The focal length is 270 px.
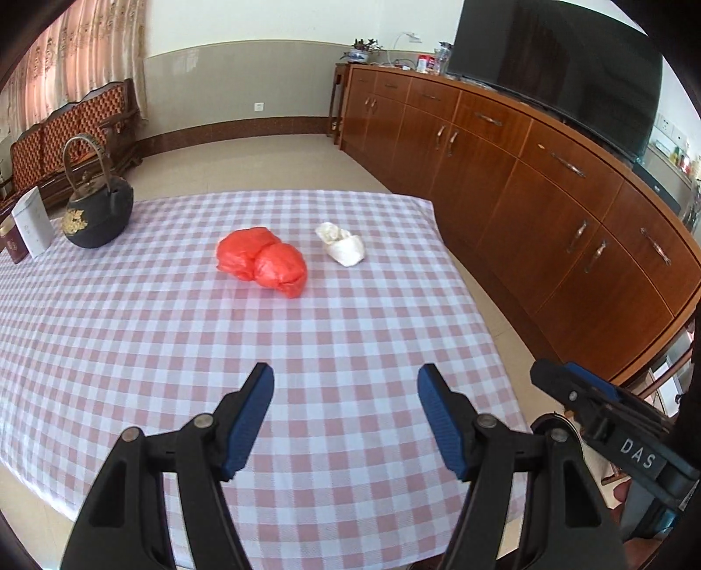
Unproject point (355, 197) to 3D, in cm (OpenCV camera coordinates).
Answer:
(2.3, -18.0, 45.4)

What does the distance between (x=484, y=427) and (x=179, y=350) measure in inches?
10.06

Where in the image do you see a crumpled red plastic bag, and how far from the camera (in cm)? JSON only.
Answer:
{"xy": [263, 260], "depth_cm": 25.3}

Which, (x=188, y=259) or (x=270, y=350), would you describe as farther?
(x=188, y=259)

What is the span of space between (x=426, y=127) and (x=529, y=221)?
0.69 meters

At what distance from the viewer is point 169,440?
6.5 cm

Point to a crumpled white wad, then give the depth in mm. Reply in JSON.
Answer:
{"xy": [344, 246], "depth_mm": 315}

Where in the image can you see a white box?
(33, 222)

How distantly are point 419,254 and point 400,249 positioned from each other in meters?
0.03

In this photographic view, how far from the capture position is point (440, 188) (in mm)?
1125

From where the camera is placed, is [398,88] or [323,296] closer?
[323,296]

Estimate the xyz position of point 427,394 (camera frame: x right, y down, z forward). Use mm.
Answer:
(35, 40, 102)

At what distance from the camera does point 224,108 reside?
1.76 m

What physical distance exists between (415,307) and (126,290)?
0.36m

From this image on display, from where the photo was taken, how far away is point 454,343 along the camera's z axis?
0.27 m

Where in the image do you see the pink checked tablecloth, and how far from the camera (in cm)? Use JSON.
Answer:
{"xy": [175, 351], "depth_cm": 22.1}

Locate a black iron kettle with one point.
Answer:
(99, 211)

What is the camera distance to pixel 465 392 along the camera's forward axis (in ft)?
0.75

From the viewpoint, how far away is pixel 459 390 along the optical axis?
0.757ft

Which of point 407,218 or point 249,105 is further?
point 249,105

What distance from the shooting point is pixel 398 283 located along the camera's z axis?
1.044 ft

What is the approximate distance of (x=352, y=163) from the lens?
1.78 m

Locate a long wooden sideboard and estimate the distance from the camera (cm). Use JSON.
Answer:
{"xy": [548, 211], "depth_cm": 66.3}
